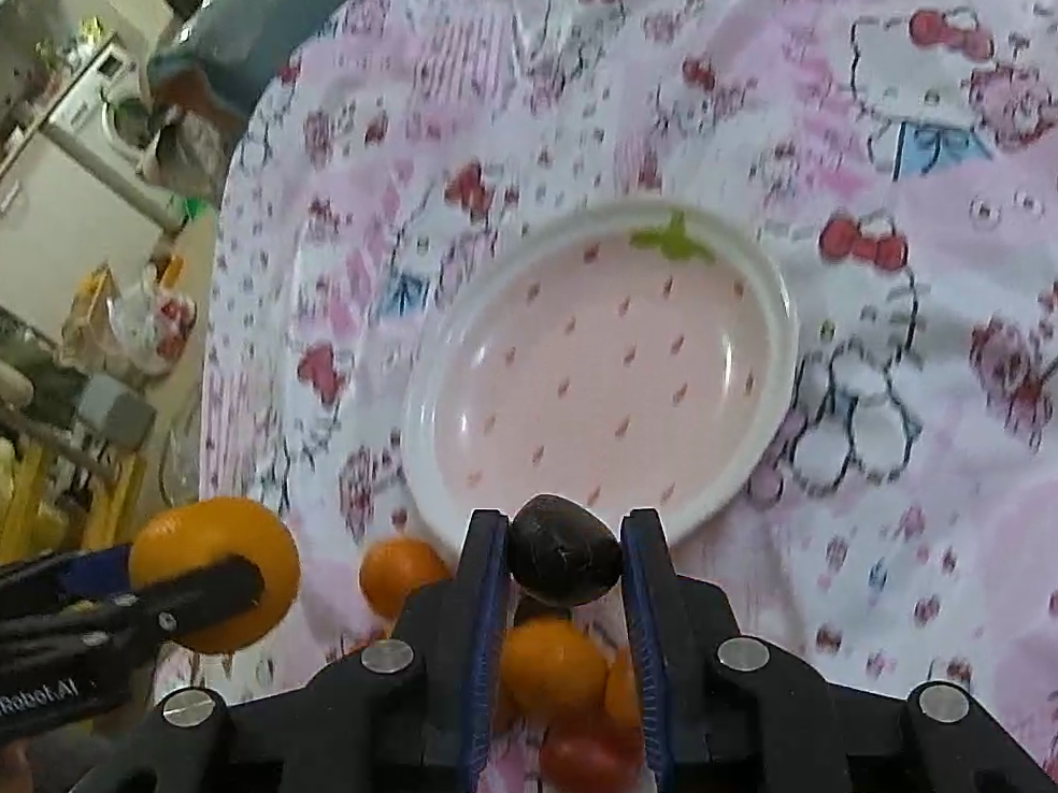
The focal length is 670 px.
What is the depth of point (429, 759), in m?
0.064
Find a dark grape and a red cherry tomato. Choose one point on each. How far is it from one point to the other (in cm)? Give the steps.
Dark grape: pixel (566, 549), depth ≈ 11.1 cm
Red cherry tomato: pixel (589, 762), depth ≈ 20.7 cm
Offset across the image ≈ 11.1 cm
Depth offset = 20.7 - 11.1 = 9.6 cm
Straight-line distance = √(offset across the image² + depth offset²) = √(11.1² + 9.6²) = 14.7 cm
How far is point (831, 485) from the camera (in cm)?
22.5
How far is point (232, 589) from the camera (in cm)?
18.0
